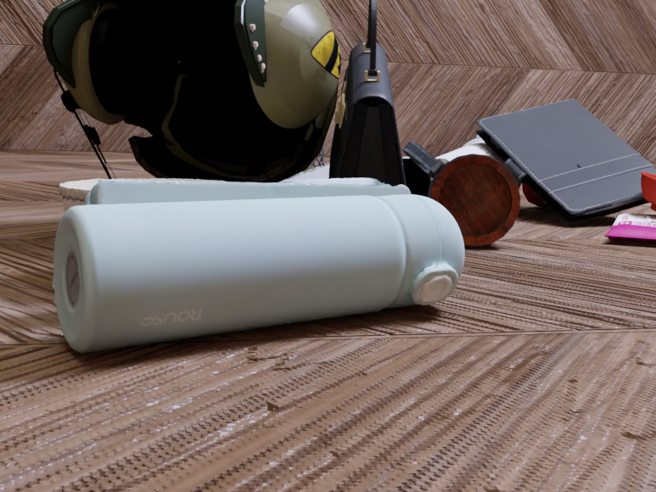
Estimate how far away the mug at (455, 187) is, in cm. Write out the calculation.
Edge pixels: (410, 141), (503, 236)
Physical size parallel to the image plane ≈ 12.5 cm
Size in the image = √((503 − 410)² + (236 − 141)²) = 133 px
Focal length ≈ 780 px
Distance = focal length × physical size / size in the image = 780 × 12.5 / 133 = 73.3 cm
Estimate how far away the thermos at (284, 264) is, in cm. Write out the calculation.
Edge pixels: (53, 282), (458, 225)
Physical size parallel to the image plane ≈ 21.0 cm
Size in the image = √((458 − 53)² + (282 − 225)²) = 409 px
Distance = focal length × physical size / size in the image = 780 × 21.0 / 409 = 40.0 cm
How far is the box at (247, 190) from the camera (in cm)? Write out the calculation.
Edge pixels: (87, 196), (406, 186)
Physical size parallel to the image plane ≈ 19.0 cm
Size in the image = √((406 − 87)² + (196 − 186)²) = 319 px
Distance = focal length × physical size / size in the image = 780 × 19.0 / 319 = 46.5 cm
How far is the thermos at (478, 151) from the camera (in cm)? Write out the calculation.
Edge pixels: (437, 156), (519, 185)
Physical size parallel to the image plane ≈ 11.0 cm
Size in the image = √((519 − 437)² + (185 − 156)²) = 87 px
Distance = focal length × physical size / size in the image = 780 × 11.0 / 87 = 98.6 cm
